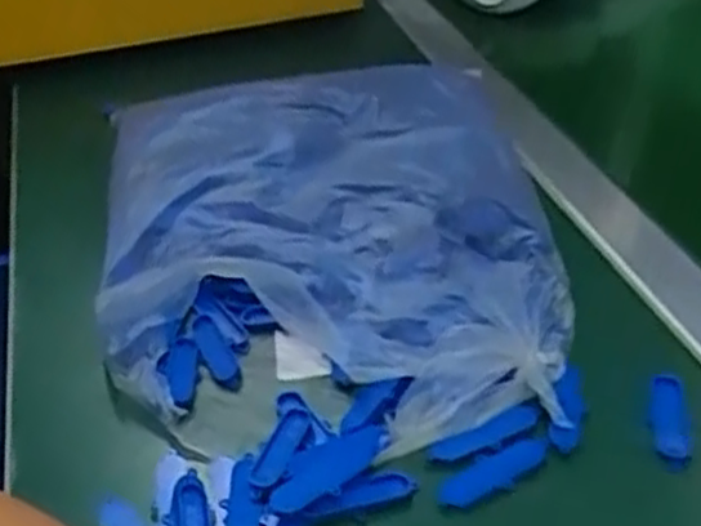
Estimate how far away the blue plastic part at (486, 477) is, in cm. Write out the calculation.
Edges: (438, 498), (547, 449)
True span ≈ 5.3 cm
Apparent span = √((547 - 438)² + (498 - 449)²) = 120 px
Focal length ≈ 950 px
Distance = focal length × true span / apparent span = 950 × 5.3 / 120 = 42.0 cm
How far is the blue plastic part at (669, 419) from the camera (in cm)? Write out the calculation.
Edges: (659, 374), (679, 465)
True span ≈ 4.3 cm
Apparent span = √((679 - 659)² + (465 - 374)²) = 93 px
Distance = focal length × true span / apparent span = 950 × 4.3 / 93 = 43.9 cm
